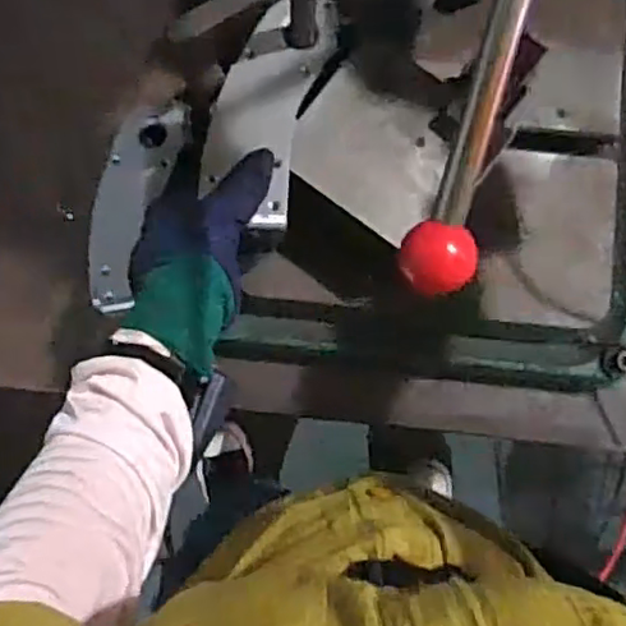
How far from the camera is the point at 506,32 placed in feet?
0.89

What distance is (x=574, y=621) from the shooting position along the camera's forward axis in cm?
27.3

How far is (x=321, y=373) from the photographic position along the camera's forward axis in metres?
0.65

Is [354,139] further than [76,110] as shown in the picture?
No

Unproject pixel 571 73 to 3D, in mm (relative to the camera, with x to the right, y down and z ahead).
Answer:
(203, -188, 615)

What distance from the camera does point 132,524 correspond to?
1.380 ft

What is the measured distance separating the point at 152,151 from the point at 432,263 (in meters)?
0.40

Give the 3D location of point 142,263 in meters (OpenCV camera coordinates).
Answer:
(-0.112, -0.032, 0.495)

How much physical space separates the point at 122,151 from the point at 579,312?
0.39m

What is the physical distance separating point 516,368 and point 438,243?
0.37 meters

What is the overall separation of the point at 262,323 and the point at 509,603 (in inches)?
14.28

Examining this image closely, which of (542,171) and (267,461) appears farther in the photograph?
(267,461)

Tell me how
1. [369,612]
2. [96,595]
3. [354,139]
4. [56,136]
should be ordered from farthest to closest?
[56,136]
[354,139]
[96,595]
[369,612]

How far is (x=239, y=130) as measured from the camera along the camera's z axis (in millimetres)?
535

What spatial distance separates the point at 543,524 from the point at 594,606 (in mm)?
1137

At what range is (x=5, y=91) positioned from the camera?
670 mm

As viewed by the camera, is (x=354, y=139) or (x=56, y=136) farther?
(x=56, y=136)

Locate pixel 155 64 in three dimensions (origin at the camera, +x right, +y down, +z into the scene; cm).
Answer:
(-14.4, -22.6, 69.2)

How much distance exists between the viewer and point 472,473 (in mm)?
1408

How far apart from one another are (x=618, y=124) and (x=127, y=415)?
462 millimetres

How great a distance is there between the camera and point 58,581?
1.224 ft

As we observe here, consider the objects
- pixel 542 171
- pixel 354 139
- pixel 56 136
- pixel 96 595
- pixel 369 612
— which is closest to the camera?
pixel 369 612

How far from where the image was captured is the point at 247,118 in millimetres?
536
